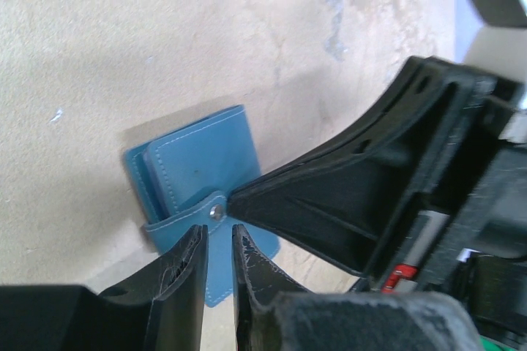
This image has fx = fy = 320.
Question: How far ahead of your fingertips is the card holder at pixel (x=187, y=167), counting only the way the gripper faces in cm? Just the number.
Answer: 3.5

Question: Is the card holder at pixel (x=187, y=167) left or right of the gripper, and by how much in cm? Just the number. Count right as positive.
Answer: -1.8

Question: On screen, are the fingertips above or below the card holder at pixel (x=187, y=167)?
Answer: below

